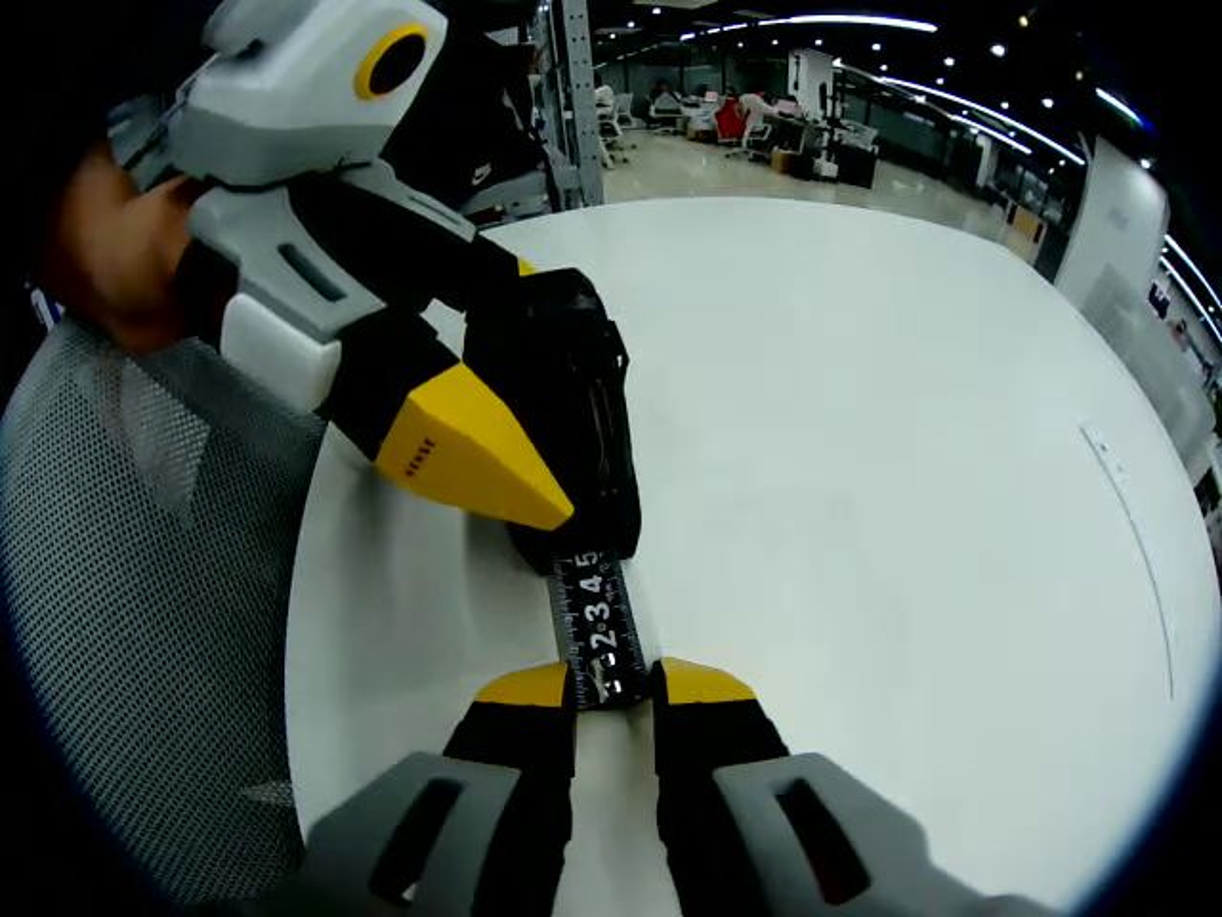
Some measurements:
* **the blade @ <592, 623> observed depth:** 11.7 centimetres
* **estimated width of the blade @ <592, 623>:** 2.2 centimetres
